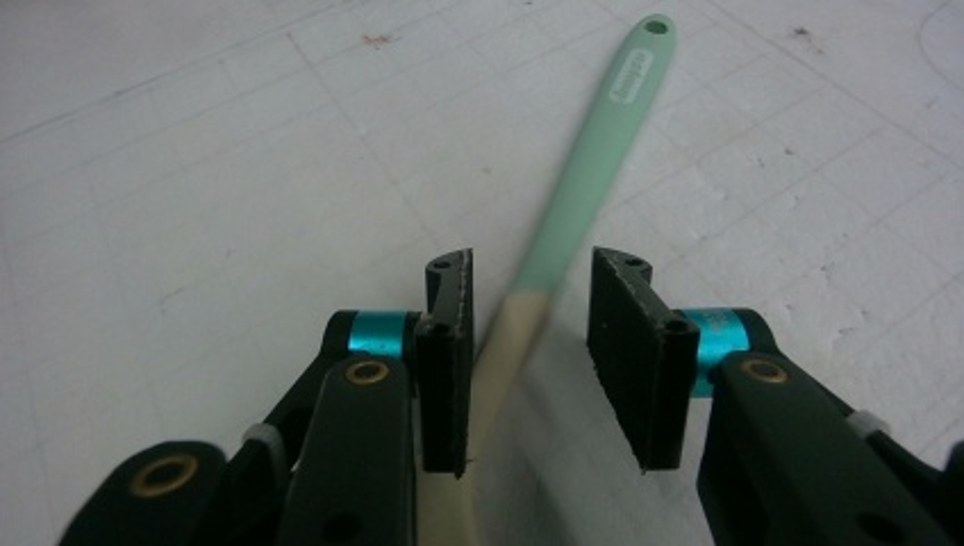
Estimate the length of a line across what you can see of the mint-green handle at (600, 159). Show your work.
Actual size ≈ 1.3 cm
Edges: (574, 146), (619, 168)
Size in the image = √((619 - 574)² + (168 - 146)²) = 50 px
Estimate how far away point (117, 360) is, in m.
0.11
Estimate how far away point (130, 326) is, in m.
0.12
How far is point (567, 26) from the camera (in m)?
0.16
